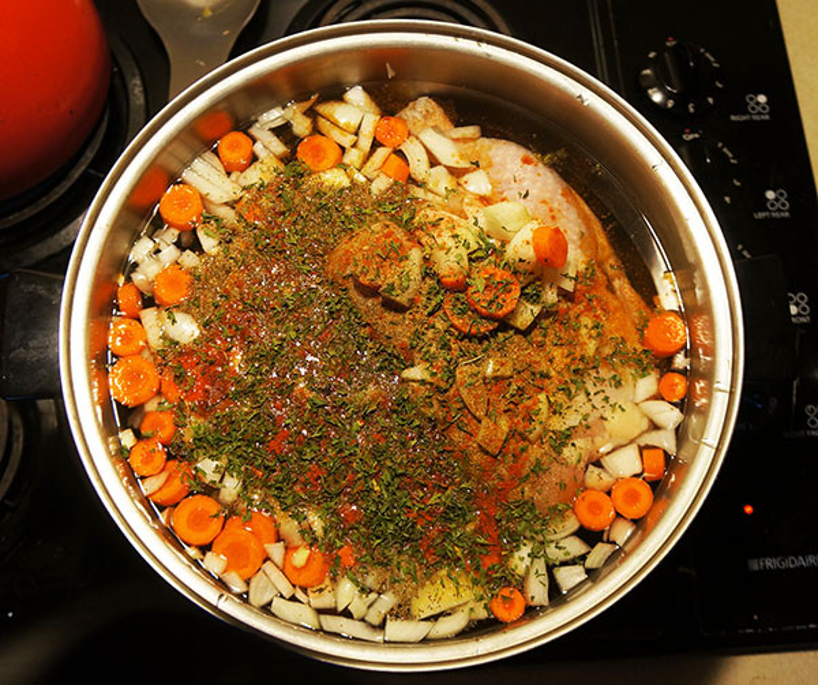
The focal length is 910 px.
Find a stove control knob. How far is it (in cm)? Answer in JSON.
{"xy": [682, 78], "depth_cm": 44.6}
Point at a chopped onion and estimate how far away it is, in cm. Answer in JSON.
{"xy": [351, 628], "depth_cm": 39.0}
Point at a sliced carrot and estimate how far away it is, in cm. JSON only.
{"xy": [492, 292], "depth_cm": 38.5}
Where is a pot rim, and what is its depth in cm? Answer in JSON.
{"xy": [180, 561], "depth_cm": 36.7}
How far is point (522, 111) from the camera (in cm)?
42.8
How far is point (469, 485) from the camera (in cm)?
38.6
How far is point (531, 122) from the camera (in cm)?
43.0
